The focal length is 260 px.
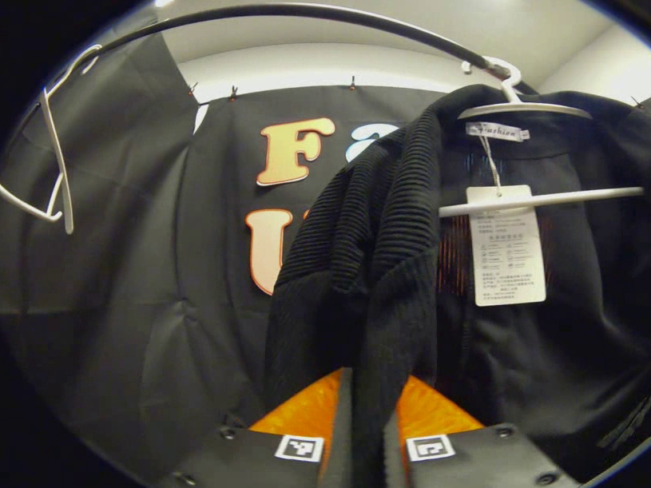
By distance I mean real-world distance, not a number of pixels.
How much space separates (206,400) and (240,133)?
108.0 cm

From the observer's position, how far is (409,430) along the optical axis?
6.4cm

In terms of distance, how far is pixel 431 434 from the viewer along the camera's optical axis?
2.30 inches

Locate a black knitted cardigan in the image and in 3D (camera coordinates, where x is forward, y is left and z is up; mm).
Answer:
(367, 280), at (128, -21, -21)

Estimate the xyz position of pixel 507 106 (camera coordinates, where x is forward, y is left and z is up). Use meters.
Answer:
(0.131, -0.133, 0.125)

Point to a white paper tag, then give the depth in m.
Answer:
(507,248), 0.121 m

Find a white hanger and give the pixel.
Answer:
[536, 109]

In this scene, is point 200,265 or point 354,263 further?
point 200,265

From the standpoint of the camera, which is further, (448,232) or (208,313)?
(208,313)

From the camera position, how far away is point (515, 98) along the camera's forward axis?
131 millimetres

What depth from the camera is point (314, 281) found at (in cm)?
14.9

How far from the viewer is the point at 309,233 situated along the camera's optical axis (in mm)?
164

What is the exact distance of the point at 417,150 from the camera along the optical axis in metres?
0.128

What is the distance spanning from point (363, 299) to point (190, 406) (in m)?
0.892

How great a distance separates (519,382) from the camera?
10.0 centimetres

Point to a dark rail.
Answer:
[303,11]

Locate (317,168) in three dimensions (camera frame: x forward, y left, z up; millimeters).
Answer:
(793, 31, 274)

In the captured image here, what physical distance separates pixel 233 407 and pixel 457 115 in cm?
106.0

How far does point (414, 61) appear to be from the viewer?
1104 millimetres

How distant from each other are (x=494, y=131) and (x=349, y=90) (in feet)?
3.042

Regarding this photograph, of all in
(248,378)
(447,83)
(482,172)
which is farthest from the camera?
(447,83)
